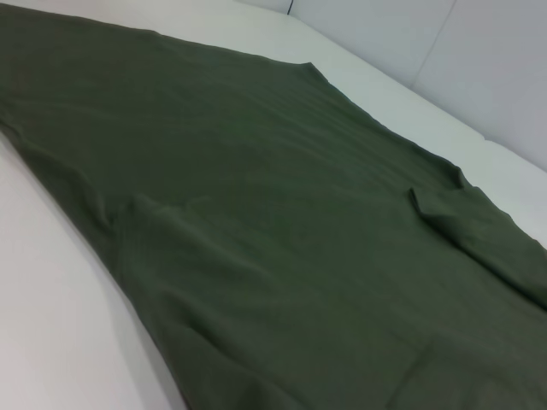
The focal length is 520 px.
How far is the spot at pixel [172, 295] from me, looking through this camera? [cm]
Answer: ~29.3 cm.
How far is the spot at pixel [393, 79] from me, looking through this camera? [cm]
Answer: ~107.6 cm.
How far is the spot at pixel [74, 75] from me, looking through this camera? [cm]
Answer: ~50.7 cm.
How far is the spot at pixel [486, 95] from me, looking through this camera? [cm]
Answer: ~95.2 cm.
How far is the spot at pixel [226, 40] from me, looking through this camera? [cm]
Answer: ~83.9 cm.
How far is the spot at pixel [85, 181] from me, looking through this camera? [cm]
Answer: ~35.8 cm.
